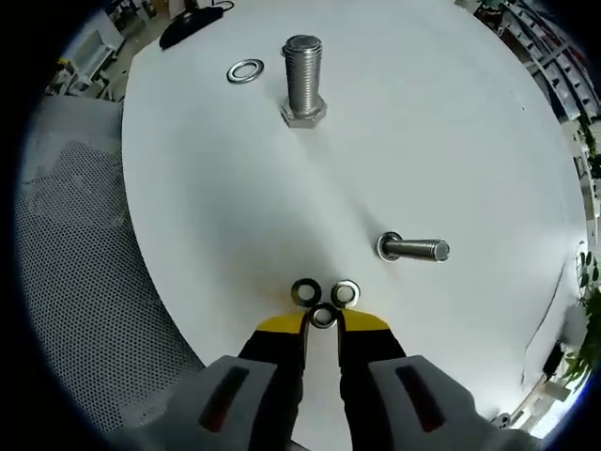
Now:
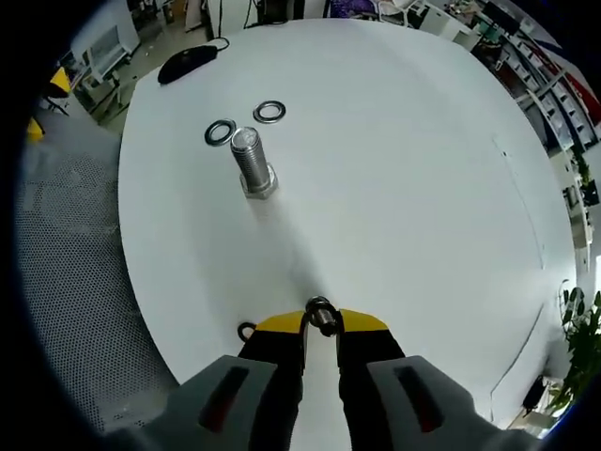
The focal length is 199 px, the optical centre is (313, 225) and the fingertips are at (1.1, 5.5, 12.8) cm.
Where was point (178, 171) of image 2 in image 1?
[196, 116]
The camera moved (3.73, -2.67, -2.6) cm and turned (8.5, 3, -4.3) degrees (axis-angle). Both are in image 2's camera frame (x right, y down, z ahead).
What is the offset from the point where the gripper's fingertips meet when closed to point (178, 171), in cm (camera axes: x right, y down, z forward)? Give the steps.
Same point in image 1: (196, 116)
Lens distortion: too large to triangulate
Depth ≈ 16.4 cm
Right of the camera ≈ -13.8 cm
Down from the camera ≈ -5.5 cm
Offset = (right, down, depth) - fingertips = (-13.8, -5.5, 16.4) - (1.1, 5.5, 12.8) = (-14.9, -11.0, 3.6) cm
Between the fingers? no
